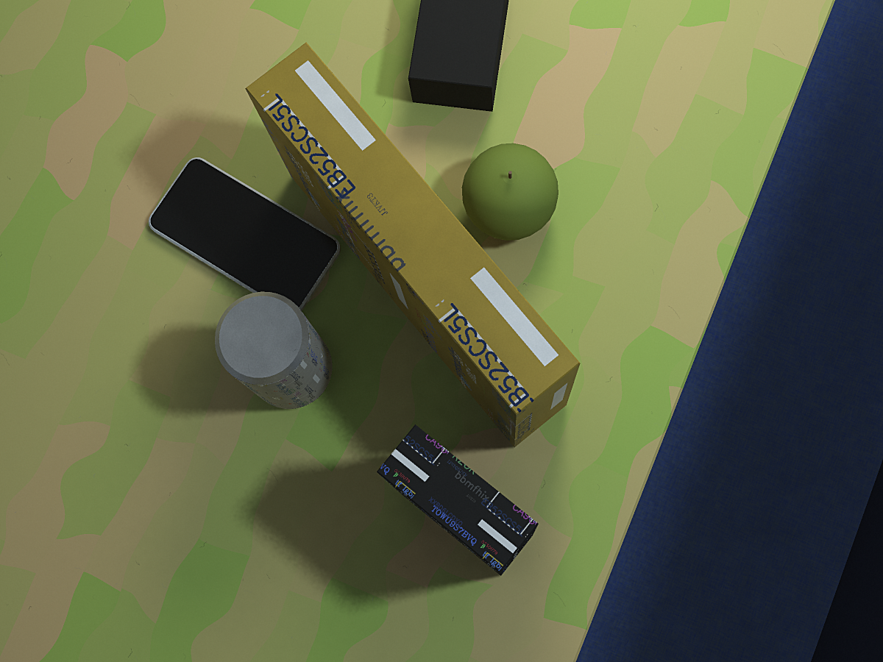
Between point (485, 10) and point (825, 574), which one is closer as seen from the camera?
point (485, 10)

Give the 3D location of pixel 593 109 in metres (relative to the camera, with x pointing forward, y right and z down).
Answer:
(0.972, 0.124, -0.182)

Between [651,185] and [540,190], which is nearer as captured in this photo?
[540,190]

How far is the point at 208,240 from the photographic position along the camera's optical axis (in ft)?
3.140

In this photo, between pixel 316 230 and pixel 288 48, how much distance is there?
166 mm

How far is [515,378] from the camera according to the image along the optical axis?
748mm

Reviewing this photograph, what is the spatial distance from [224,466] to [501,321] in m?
0.290

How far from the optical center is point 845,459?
169.6cm

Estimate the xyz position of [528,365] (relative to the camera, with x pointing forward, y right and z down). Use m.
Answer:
(0.749, 0.055, 0.022)

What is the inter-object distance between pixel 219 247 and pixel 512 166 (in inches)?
9.71

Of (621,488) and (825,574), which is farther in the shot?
(825,574)

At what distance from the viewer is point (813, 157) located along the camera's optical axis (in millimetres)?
1793

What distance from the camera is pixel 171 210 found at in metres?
0.964

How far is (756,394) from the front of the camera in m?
1.722

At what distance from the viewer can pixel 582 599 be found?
89.0 cm

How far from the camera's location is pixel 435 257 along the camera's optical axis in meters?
0.768

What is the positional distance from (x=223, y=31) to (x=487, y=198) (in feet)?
0.951
